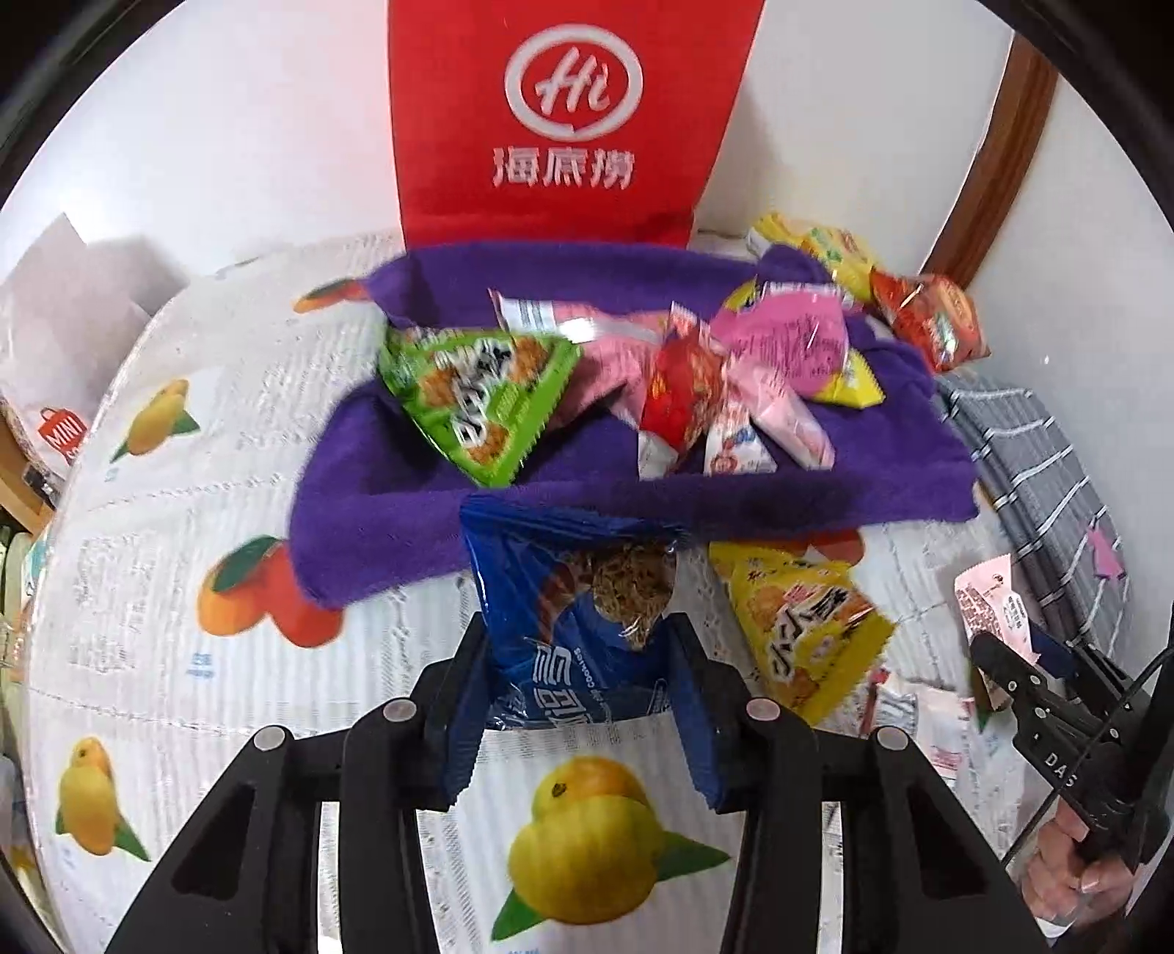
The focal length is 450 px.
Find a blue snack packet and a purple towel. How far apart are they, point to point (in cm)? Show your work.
Blue snack packet: at (579, 630), depth ≈ 9.8 cm
Purple towel: at (403, 528), depth ≈ 14.8 cm
Difference across the image ≈ 6.4 cm
Depth difference = 14.8 - 9.8 = 5.0 cm
Distance = √(difference across the image² + depth difference²) = √(6.4² + 5.0²) = 8.1 cm
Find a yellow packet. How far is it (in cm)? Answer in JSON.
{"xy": [799, 630], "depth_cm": 13.4}
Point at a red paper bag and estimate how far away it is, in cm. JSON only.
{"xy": [565, 124], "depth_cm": 20.7}
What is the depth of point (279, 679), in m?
0.138
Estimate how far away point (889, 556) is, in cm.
20.0
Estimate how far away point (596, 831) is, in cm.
12.5
